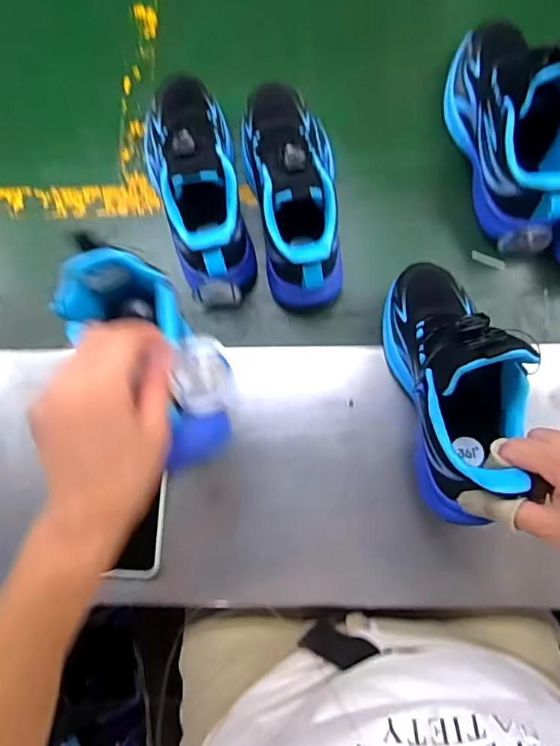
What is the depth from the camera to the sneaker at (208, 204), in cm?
50.8
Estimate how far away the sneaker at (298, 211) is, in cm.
50.1
